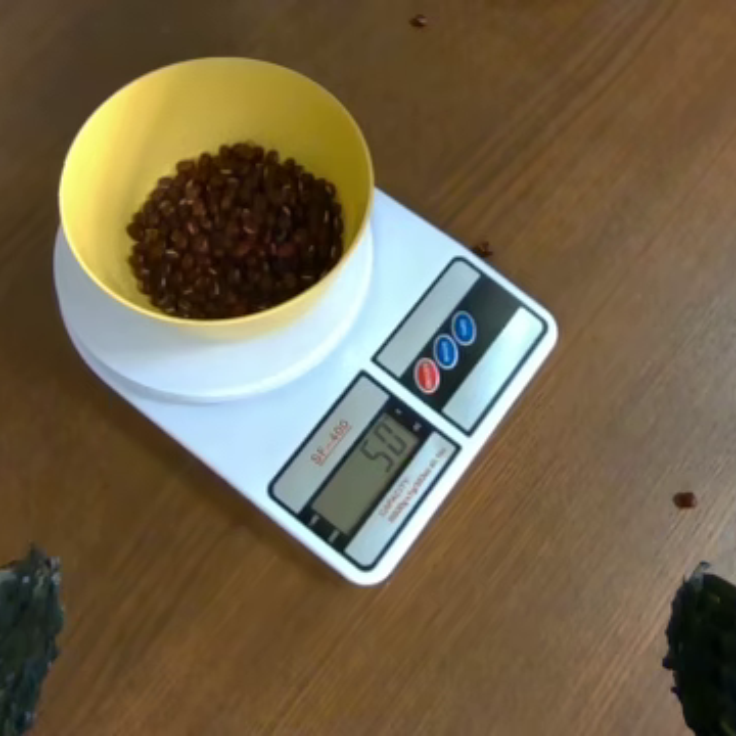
side-to-side offset of the scale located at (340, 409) from fingertips
Measure in inches.
Answer: Left by 0.6 in
side-to-side offset of the bowl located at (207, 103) from fingertips
A: right by 2.8 in B: left by 2.8 in
Answer: B
Report the bowl's offset above or below the gripper's aim line in the tool frame.
A: up by 2.0 in B: down by 2.0 in
Answer: A
how far do I still have to push forward to be even with the bowl
A: 9.3 in B: 24.9 in C: 15.2 in D: 5.7 in
Answer: A
Tell me whether the jaws would still fall short of the scale once pushed 3 in along their axis.
A: No B: Yes
Answer: B
